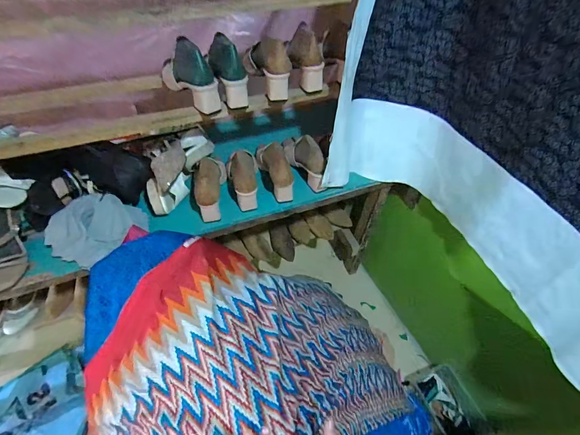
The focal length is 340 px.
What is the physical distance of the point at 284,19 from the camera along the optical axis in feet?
3.089

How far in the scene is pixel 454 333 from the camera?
107.0 cm

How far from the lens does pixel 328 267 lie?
1497mm

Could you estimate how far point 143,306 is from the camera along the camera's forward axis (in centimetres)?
71.5

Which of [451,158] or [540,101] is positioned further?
[451,158]

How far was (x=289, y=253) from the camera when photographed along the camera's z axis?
1239mm

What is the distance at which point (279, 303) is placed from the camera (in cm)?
68.7

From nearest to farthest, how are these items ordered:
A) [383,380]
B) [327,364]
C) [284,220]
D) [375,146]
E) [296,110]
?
1. [327,364]
2. [383,380]
3. [375,146]
4. [296,110]
5. [284,220]

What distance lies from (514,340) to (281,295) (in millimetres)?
652

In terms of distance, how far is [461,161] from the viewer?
2.716 ft

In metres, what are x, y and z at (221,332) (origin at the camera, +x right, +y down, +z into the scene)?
(-0.120, 0.204, 0.596)

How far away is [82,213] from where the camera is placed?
0.755 m

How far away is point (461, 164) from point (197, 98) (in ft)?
2.111

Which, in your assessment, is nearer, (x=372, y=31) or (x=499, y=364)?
(x=372, y=31)

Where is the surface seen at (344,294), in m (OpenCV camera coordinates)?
(0.234, 0.330, 1.441)

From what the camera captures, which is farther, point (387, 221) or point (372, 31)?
point (387, 221)

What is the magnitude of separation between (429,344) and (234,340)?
892 millimetres

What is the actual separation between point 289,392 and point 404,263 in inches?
33.12

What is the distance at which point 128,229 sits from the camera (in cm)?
77.9

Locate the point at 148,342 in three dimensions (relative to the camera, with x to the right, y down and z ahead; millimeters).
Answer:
(-280, 248, 668)

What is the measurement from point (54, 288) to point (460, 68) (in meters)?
1.310

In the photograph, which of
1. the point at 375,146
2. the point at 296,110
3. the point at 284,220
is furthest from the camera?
the point at 284,220

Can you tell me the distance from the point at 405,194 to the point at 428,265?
0.244 meters
